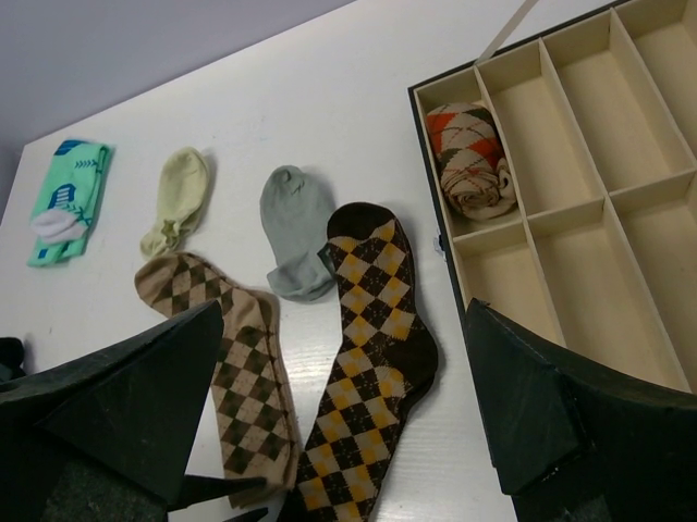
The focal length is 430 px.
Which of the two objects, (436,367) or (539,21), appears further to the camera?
(539,21)

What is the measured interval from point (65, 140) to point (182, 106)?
0.222m

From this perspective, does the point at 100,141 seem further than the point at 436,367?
Yes

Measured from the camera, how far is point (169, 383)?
109mm

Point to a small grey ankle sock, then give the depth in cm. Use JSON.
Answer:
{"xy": [294, 235], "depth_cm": 46.4}

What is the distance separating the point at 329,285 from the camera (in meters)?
0.431

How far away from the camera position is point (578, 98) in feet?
1.279

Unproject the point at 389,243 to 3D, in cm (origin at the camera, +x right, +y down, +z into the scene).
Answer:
(3.0, -1.5, 41.0)

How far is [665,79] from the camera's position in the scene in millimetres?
364

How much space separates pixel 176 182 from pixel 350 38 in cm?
29.3

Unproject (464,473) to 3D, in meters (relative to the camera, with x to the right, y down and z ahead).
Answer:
(0.084, 0.168, 0.333)

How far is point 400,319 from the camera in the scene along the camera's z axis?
1.240 feet

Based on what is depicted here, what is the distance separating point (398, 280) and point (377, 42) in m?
0.309

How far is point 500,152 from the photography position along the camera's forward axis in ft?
1.199

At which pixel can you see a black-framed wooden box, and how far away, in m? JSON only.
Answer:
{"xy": [602, 204], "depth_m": 0.322}

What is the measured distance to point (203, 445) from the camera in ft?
1.438

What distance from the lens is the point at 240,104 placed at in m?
0.592

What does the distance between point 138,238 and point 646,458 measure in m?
0.636

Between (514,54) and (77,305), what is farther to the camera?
(77,305)
